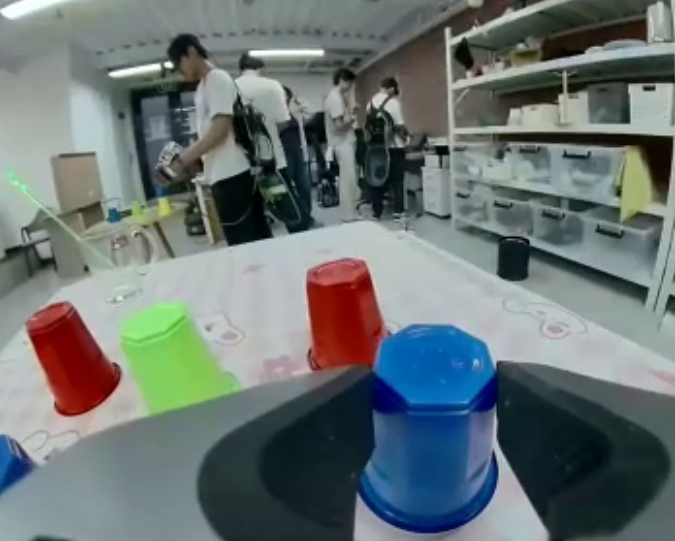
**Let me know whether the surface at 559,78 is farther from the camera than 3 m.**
no

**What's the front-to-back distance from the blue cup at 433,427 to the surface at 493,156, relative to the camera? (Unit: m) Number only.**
1.93

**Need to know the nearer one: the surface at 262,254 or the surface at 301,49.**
surface at 262,254

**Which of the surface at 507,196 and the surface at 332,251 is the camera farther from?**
surface at 507,196

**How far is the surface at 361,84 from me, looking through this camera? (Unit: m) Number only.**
5.57

